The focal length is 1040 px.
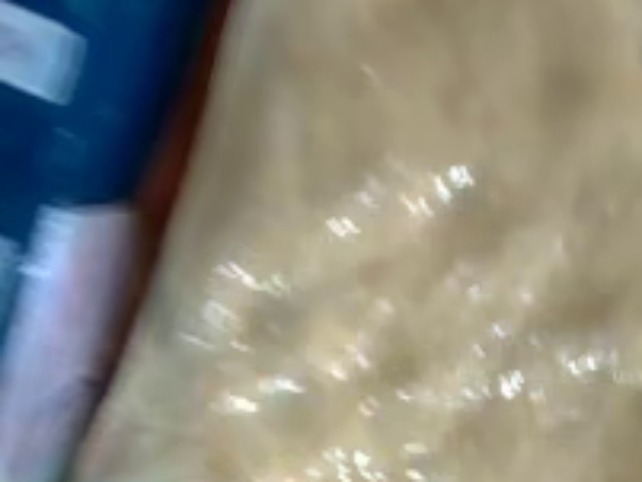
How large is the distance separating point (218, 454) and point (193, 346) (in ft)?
0.09

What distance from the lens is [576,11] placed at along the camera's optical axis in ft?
0.70

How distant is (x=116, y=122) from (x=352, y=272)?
0.193ft

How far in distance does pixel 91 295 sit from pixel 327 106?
0.07 m

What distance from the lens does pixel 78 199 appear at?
218 mm

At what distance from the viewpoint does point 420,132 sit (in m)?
0.22

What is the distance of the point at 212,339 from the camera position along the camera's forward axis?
0.768 ft

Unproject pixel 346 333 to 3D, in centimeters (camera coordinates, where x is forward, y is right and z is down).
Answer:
(23.1, 0.6, 2.0)

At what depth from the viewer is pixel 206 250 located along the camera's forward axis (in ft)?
0.76

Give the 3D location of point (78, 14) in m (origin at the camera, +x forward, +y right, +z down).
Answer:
(0.207, -0.047, -0.045)

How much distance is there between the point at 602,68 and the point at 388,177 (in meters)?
0.05

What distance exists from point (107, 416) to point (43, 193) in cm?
5.5

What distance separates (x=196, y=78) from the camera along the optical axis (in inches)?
8.99

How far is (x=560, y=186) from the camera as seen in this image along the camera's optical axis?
0.720ft

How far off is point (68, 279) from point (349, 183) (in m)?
0.06

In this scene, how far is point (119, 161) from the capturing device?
8.73 inches

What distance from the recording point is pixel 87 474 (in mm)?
244

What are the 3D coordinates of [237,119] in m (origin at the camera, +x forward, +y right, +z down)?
(0.223, -0.017, -0.026)

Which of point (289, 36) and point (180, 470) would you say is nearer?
point (289, 36)
